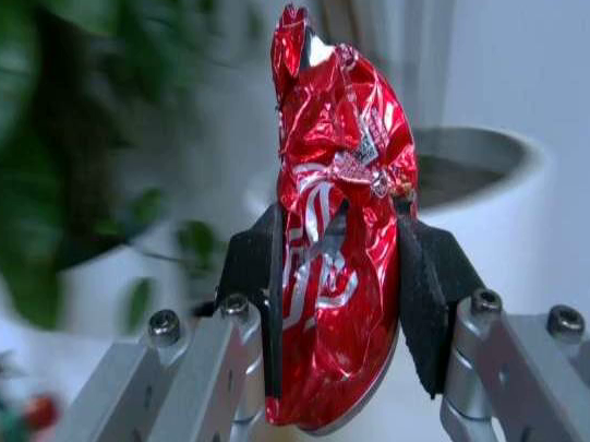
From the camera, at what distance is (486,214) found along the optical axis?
0.348m

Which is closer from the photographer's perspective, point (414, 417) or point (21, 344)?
point (414, 417)

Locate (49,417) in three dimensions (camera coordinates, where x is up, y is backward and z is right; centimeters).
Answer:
(-42.2, -100.4, -70.3)

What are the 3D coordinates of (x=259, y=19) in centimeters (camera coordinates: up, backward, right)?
(40.8, -95.6, -9.6)

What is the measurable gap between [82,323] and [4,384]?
1.546 ft

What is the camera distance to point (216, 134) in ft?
3.705

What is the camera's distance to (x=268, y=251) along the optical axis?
10.8 cm

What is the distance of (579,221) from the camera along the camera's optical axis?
74.5 centimetres

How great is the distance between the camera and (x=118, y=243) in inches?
30.15

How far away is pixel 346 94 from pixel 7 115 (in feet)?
1.851

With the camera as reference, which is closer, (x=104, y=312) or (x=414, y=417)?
(x=414, y=417)

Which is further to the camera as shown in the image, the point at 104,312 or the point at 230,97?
the point at 230,97

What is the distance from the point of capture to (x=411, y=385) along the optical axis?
0.398m

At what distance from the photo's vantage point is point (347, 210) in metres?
0.118

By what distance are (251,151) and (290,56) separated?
0.966m

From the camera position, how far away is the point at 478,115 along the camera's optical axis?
2.513ft

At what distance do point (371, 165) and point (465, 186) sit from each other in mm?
463
